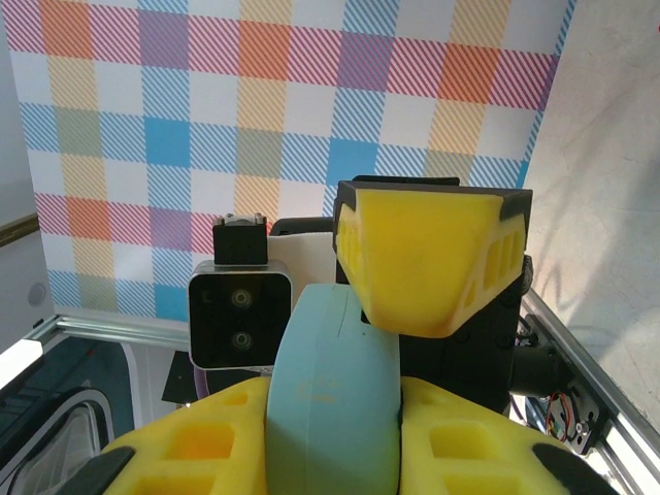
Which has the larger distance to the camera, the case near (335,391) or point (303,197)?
point (303,197)

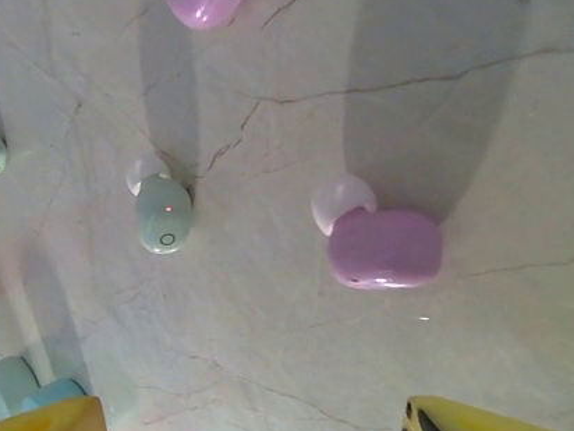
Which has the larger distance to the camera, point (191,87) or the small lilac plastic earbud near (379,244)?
point (191,87)

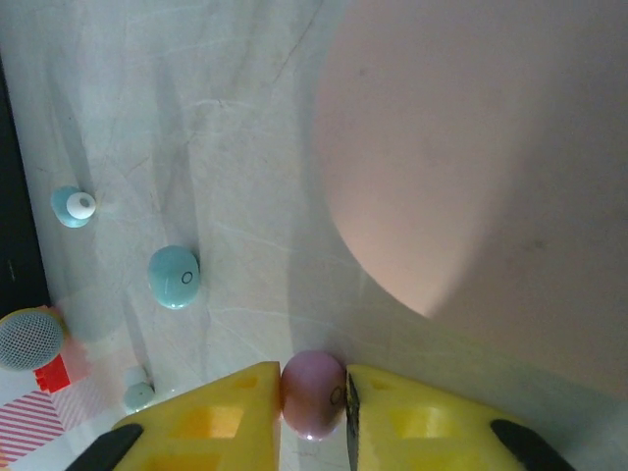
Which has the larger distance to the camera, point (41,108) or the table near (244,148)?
point (41,108)

